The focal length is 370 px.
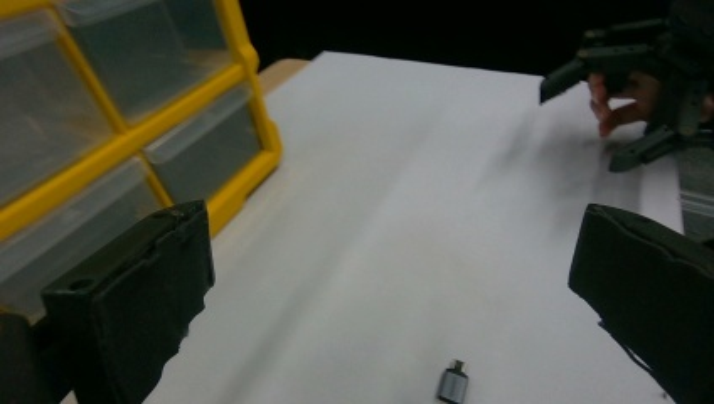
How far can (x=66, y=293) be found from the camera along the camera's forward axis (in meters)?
0.053

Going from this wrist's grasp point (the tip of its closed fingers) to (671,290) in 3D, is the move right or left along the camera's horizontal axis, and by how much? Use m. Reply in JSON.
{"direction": "right", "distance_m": 0.047}

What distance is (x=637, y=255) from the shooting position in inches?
2.81

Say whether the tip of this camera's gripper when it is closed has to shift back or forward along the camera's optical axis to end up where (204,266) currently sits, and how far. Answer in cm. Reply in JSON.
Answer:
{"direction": "back", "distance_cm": 2.7}

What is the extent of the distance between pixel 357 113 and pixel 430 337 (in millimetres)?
309

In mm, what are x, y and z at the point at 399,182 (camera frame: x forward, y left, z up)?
(371, -43, 20)

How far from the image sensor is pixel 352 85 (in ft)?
1.742

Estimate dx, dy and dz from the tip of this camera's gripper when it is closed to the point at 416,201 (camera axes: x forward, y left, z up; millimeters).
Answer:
(237, -47, 3)

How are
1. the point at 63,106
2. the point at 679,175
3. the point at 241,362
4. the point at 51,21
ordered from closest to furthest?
the point at 51,21, the point at 63,106, the point at 241,362, the point at 679,175

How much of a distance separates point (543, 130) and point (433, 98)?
14.3cm

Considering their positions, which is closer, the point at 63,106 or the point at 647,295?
the point at 647,295

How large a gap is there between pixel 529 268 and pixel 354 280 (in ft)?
0.452

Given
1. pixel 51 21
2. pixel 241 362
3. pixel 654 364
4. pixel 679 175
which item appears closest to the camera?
pixel 654 364

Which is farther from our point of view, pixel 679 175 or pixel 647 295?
pixel 679 175

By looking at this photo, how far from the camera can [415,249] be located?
1.009 feet

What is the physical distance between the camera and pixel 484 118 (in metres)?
0.440

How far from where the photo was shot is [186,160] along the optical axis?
30.1 centimetres

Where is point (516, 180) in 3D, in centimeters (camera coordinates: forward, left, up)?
(35.7, -15.6, 2.1)

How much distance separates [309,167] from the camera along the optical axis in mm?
402

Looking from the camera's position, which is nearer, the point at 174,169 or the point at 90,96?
the point at 90,96

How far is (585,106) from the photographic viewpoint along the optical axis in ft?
1.444

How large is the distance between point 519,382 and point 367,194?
203 millimetres

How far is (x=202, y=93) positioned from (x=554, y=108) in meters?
0.395

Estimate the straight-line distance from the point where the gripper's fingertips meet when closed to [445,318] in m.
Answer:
0.178

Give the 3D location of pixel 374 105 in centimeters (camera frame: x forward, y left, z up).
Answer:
(48.4, -2.3, 12.9)

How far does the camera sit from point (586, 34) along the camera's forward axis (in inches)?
12.84
